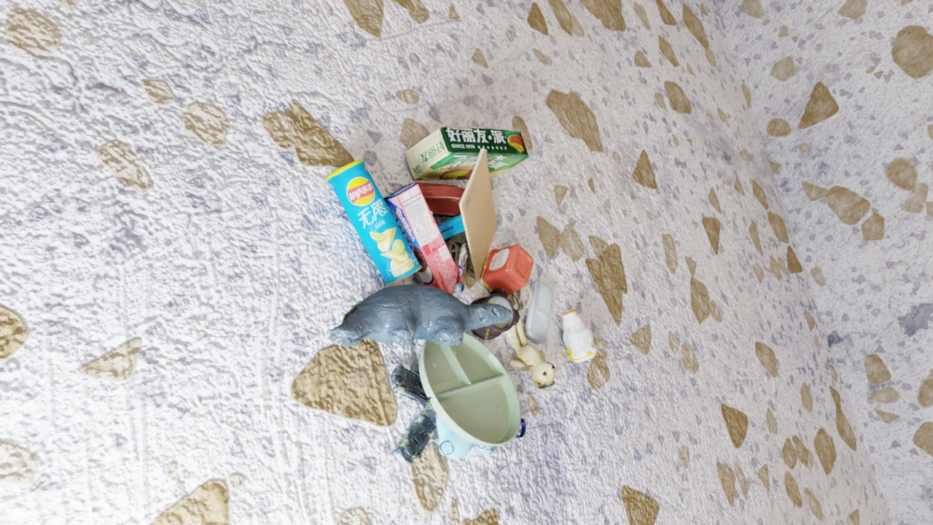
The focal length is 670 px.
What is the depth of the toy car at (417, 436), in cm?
108.0
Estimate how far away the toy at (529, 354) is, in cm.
131.3
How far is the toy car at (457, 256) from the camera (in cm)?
127.6
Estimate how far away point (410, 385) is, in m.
1.097
